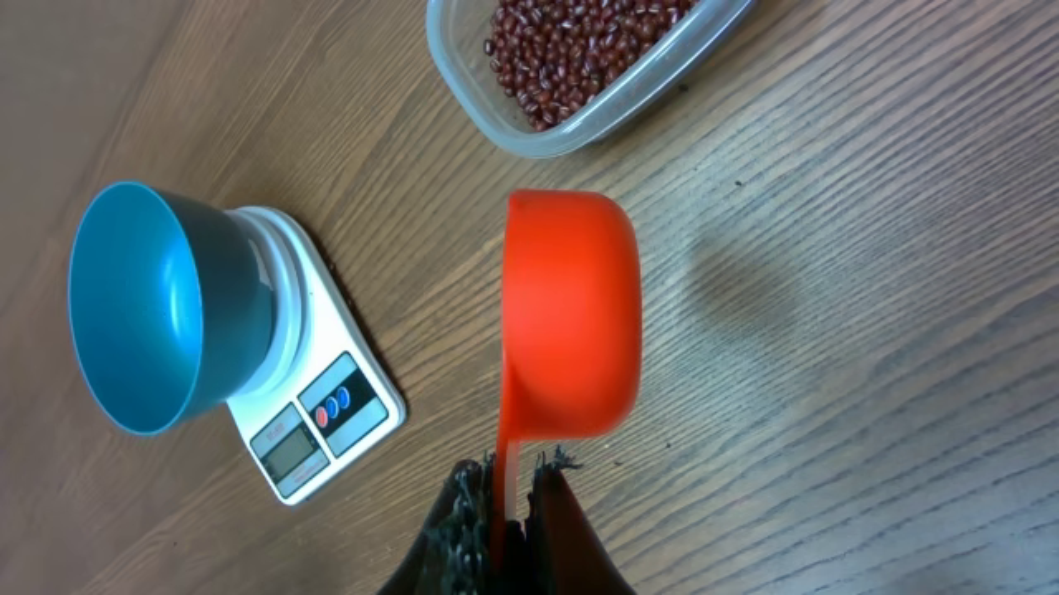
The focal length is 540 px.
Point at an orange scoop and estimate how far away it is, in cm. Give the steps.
Pixel: (571, 258)
Edge pixels: (502, 378), (638, 384)
Size in pixels = sqrt((638 - 502)^2 + (384 - 378)^2) = 136 px
Actual size: about 2.5 cm
Depth = focal length * actual size / size in pixels = 540 * 2.5 / 136 = 9.9 cm
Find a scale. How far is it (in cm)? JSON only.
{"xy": [318, 405], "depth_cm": 38.7}
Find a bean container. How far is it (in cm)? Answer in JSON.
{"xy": [457, 50], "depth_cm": 26.2}
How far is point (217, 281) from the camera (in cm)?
32.1
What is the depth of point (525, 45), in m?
0.27
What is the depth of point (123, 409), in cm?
37.2
